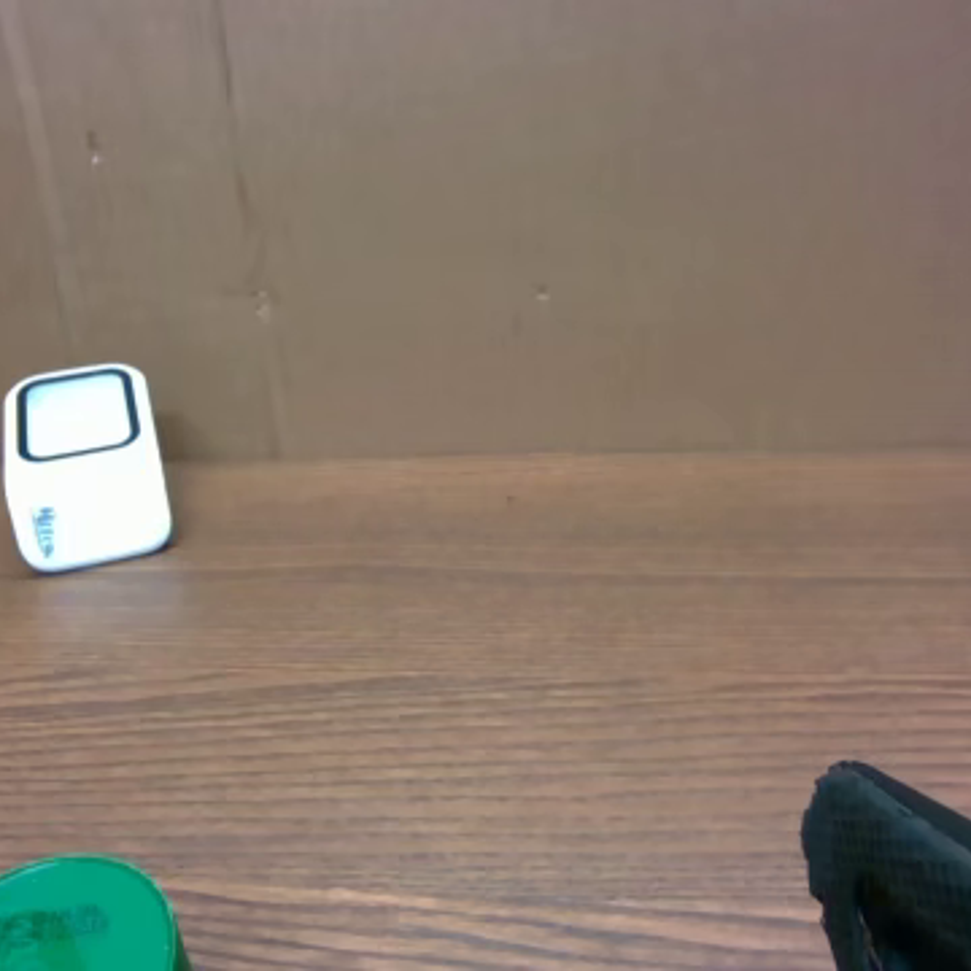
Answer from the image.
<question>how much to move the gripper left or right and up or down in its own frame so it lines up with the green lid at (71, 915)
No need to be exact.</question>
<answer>8 centimeters left, then 11 centimeters down.</answer>
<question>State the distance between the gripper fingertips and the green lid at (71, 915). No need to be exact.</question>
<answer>15 centimeters.</answer>
